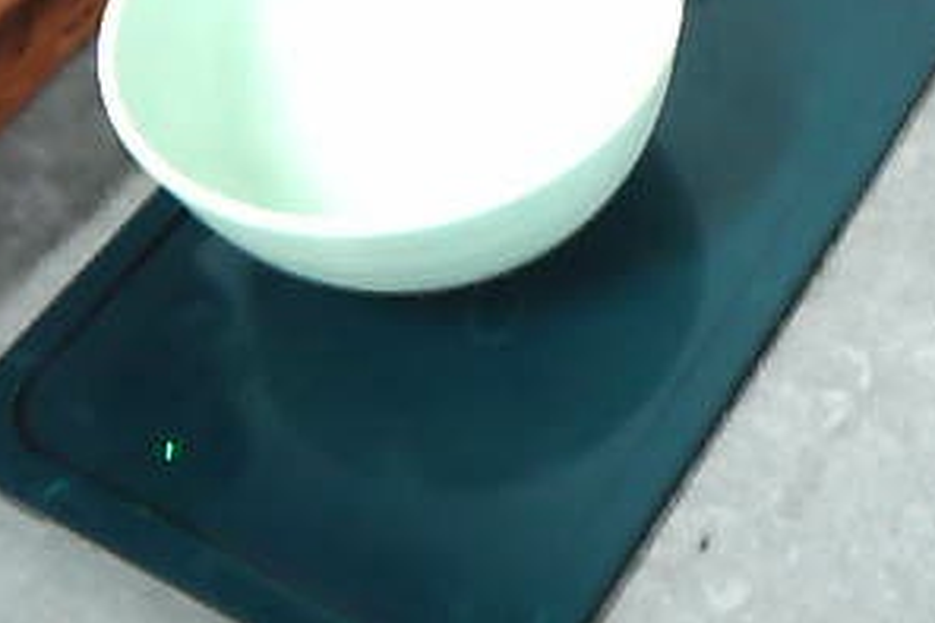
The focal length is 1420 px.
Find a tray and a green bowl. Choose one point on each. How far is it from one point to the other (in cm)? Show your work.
Tray: at (412, 488), depth ≈ 32.9 cm
Green bowl: at (390, 39), depth ≈ 36.8 cm
Difference across the image ≈ 11.4 cm
Depth difference = 36.8 − 32.9 = 3.9 cm
Distance = √(difference across the image² + depth difference²) = √(11.4² + 3.9²) = 12.0 cm
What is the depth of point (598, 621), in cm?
31.2
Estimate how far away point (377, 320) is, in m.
0.354
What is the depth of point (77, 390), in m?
0.350
